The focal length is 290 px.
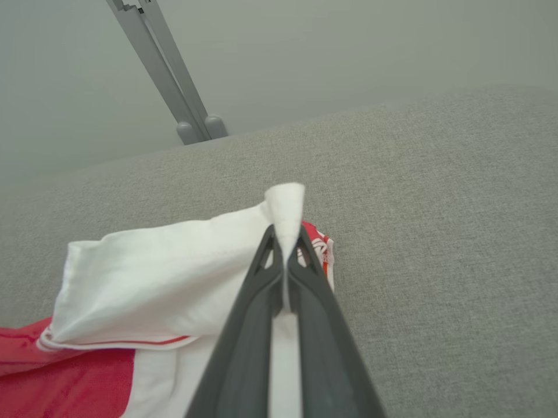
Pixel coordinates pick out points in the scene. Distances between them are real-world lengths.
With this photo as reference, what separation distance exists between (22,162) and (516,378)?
99.6 centimetres

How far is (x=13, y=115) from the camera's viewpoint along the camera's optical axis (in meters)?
0.61

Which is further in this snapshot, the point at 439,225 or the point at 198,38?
the point at 198,38

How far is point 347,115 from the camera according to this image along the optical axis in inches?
13.36

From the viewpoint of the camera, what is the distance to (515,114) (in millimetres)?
291

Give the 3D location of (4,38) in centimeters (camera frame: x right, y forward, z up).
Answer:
(-50.1, 48.6, 31.2)

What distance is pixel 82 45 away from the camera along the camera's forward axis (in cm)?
50.7

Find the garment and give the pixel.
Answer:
(152, 284)

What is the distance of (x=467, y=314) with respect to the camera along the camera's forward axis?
179mm

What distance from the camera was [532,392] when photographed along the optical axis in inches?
5.94

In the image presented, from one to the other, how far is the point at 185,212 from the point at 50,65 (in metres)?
0.52

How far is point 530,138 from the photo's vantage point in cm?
26.5

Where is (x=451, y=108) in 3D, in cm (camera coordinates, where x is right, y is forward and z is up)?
(19.0, 31.4, 11.1)

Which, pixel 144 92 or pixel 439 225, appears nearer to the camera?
pixel 439 225

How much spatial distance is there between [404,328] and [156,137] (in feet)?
2.18

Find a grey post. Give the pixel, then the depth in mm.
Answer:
(165,70), 553 mm

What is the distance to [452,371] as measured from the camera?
0.16 metres

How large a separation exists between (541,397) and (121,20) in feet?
2.25

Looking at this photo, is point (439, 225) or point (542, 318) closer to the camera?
point (542, 318)
